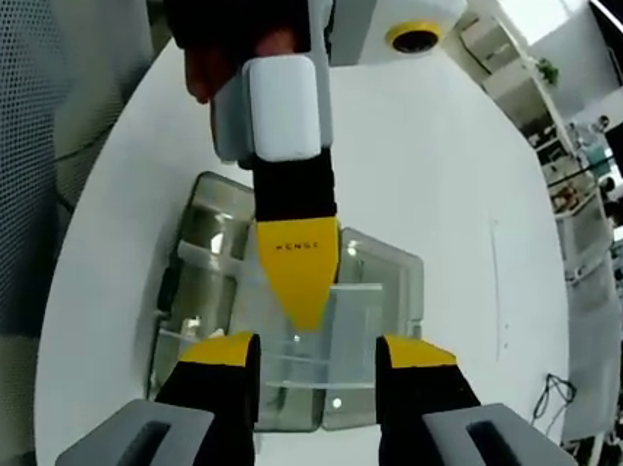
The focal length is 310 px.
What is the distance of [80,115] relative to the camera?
19.3cm

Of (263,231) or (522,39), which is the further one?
(522,39)

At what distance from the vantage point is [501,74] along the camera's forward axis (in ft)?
9.33

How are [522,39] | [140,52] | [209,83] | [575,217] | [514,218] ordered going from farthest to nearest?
[522,39] → [575,217] → [514,218] → [140,52] → [209,83]

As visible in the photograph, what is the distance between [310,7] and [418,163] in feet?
1.22

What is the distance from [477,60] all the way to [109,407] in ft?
16.44

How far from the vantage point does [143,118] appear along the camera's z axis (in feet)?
0.72

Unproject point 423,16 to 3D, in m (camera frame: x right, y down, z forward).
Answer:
(0.046, -0.088, 0.098)

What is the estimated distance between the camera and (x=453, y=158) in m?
0.48

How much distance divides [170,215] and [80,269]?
82 millimetres

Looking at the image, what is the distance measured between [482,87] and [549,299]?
3.47m

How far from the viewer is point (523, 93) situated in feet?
8.96

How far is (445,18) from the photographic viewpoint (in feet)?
0.32

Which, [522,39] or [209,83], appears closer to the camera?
[209,83]

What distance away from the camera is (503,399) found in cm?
39.3

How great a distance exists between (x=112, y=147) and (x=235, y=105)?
171mm

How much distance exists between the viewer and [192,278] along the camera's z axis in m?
0.21

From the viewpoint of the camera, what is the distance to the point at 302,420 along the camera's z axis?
18.8cm

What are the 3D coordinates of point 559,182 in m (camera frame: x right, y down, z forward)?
(2.924, -0.509, 2.720)

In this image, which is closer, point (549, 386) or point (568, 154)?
point (549, 386)

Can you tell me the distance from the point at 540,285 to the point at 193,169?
77.9cm

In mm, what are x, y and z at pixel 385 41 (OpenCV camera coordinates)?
(34, -86, 117)

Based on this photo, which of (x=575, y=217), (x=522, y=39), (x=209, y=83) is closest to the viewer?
(x=209, y=83)
